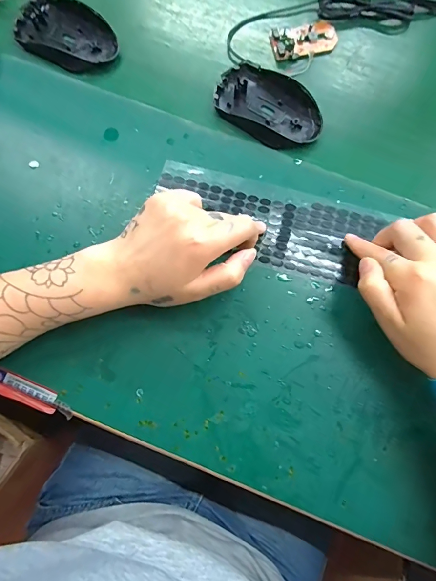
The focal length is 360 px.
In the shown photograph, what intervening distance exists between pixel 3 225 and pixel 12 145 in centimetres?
8.4

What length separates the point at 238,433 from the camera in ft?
1.026

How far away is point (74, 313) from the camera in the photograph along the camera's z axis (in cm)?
29.1

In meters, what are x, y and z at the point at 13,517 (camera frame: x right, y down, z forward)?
(-0.285, 0.318, 0.507)

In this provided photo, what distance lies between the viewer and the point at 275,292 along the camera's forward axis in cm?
33.6

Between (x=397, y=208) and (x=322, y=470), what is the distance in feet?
0.813

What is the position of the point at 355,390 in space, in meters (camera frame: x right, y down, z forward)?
(0.121, 0.088, 0.317)

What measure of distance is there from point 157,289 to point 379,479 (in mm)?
244

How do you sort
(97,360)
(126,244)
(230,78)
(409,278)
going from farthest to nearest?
1. (230,78)
2. (97,360)
3. (126,244)
4. (409,278)

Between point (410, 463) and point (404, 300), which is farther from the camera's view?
point (410, 463)

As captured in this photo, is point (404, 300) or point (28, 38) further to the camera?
point (28, 38)

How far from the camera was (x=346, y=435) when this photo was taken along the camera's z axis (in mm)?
313

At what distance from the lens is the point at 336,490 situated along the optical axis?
11.94 inches

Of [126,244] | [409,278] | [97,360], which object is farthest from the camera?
[97,360]

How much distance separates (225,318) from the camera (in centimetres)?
32.9

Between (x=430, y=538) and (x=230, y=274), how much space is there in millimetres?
268

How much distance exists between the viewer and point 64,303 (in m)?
0.285

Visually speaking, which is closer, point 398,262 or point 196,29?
point 398,262

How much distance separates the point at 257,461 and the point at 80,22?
1.600ft

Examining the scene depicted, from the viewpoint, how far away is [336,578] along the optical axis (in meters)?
0.564

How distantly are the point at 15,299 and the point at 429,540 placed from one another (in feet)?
1.250

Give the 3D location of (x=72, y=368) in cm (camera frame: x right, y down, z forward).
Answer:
(-13.0, 7.0, 32.5)

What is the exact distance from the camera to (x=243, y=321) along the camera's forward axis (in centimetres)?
33.0
